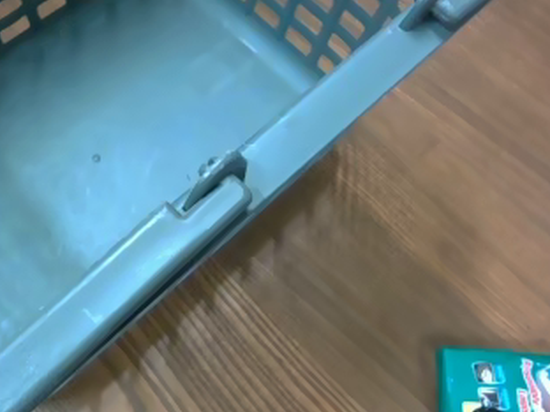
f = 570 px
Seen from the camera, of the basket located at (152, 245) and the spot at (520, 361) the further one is the spot at (520, 361).
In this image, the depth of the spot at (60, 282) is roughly 40.1 cm.
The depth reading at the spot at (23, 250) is 40.6 cm.
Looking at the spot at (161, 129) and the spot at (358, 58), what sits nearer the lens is the spot at (358, 58).
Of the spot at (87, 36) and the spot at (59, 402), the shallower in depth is the spot at (59, 402).
